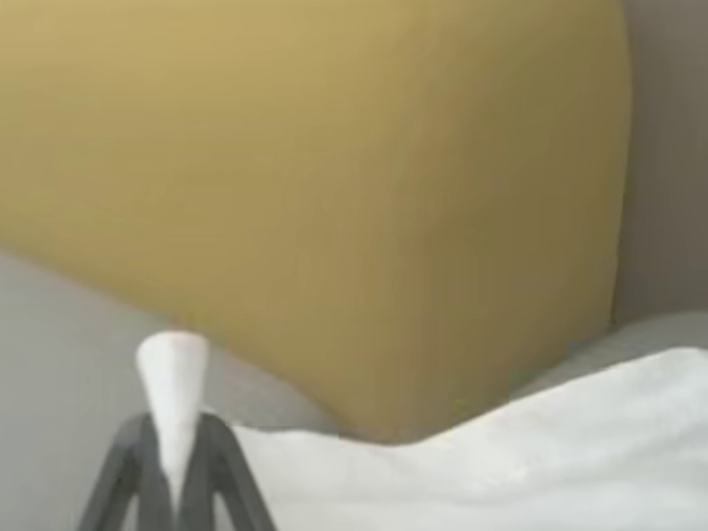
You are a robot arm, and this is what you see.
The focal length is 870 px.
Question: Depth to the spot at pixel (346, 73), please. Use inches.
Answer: I'd say 28.3 in.

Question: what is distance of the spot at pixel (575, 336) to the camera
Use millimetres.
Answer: Depth: 895 mm.

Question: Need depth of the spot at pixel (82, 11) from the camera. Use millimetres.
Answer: The spot at pixel (82, 11) sits about 997 mm away.

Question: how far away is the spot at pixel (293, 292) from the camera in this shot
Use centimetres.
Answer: Depth: 82.3 cm.

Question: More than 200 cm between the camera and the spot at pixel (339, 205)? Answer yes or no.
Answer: No

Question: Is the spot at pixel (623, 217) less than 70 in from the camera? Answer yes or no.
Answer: Yes

